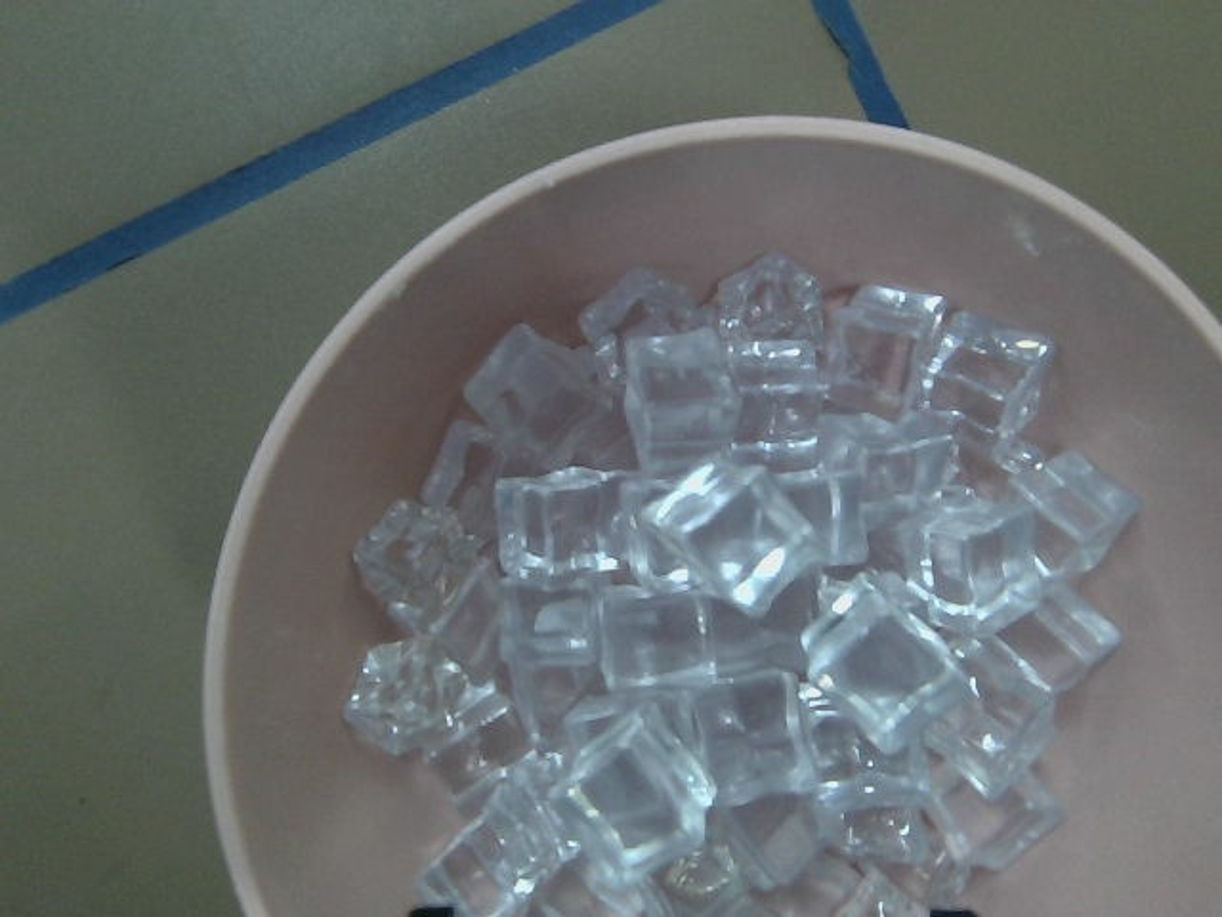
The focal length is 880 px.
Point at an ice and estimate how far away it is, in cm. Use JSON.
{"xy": [728, 520], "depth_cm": 16.4}
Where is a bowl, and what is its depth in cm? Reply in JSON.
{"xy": [333, 826], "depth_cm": 17.6}
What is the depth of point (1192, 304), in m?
0.157
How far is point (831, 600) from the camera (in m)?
0.187
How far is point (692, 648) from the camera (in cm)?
19.0
